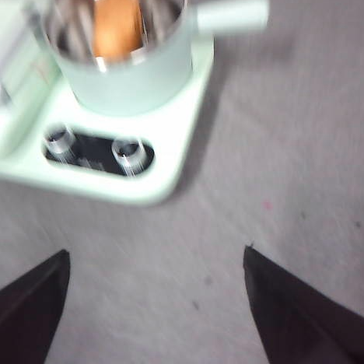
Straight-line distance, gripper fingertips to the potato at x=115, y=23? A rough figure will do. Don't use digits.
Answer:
twelve inches
